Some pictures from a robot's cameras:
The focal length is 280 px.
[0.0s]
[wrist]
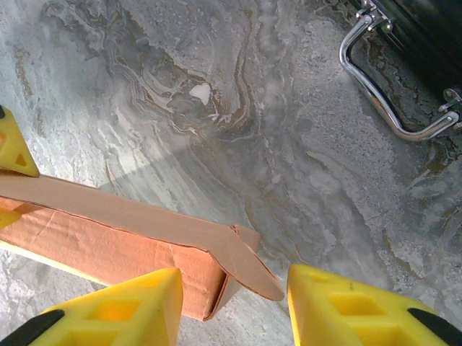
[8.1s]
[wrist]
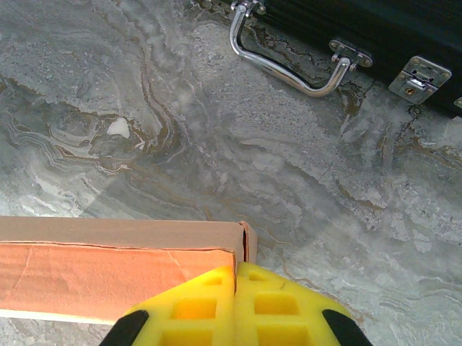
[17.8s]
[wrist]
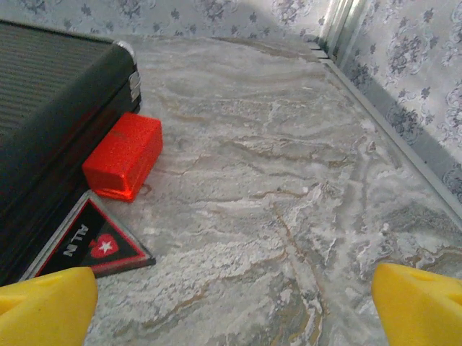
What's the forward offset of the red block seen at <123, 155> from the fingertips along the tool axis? 4.0 inches
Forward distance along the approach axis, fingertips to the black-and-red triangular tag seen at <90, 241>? 2.5 inches
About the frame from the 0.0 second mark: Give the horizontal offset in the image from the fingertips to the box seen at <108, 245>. left: 2.3 inches
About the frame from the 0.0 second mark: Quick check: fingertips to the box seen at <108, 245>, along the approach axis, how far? 1.4 inches
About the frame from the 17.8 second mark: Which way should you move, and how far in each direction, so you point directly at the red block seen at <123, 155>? left: 2.8 inches / up: 0.2 inches
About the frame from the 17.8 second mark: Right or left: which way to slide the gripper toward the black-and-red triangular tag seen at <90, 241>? left
